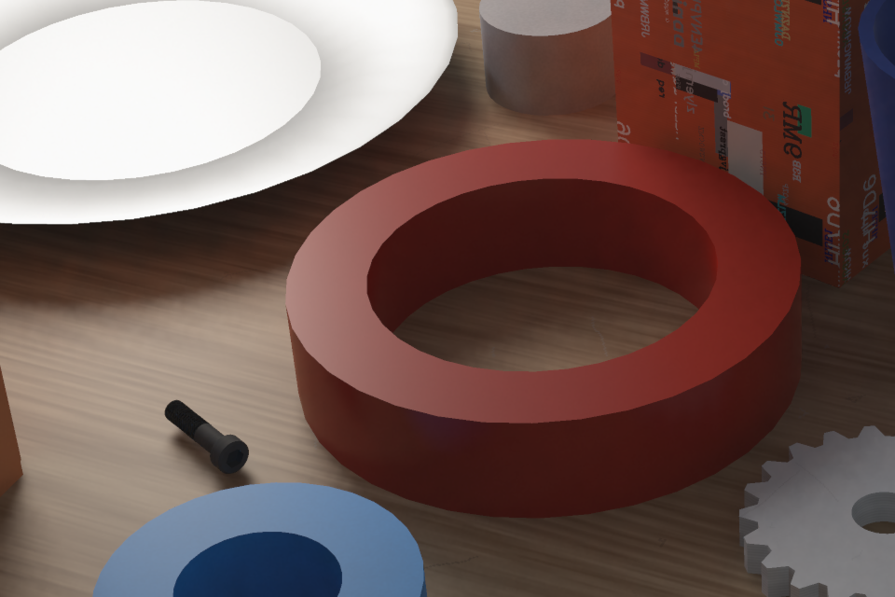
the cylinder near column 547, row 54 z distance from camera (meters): 0.646
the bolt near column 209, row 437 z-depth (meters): 0.542
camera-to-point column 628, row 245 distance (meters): 0.586
